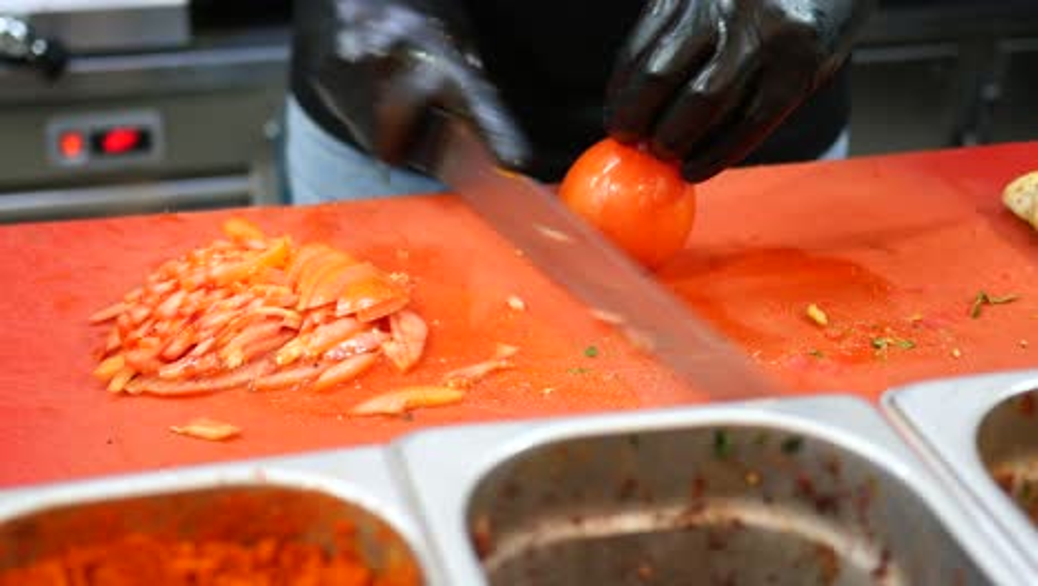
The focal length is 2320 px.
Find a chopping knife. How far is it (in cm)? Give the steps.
Location: (586, 263)
Edges: (426, 134), (772, 396)
Span in the image = sqrt((772 - 426)**2 + (396 - 134)**2) = 434 px
Actual span ~ 22.1 cm
Distance from the camera = focal length * actual span / span in the image = 2320 * 22.1 / 434 = 118.1 cm
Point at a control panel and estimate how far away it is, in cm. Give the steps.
Location: (105, 138)
Edges: (47, 143), (163, 136)
Span in the image = sqrt((163 - 47)**2 + (143 - 136)**2) = 116 px
Actual span ~ 8.3 cm
Distance from the camera = focal length * actual span / span in the image = 2320 * 8.3 / 116 = 166.0 cm
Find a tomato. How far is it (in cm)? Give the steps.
Location: (633, 200)
Edges: (577, 160), (686, 238)
Span in the image = sqrt((686 - 577)**2 + (238 - 160)**2) = 134 px
Actual span ~ 7.0 cm
Distance from the camera = focal length * actual span / span in the image = 2320 * 7.0 / 134 = 121.2 cm
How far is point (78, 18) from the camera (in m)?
1.619
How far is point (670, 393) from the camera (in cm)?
112.6
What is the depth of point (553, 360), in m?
1.155
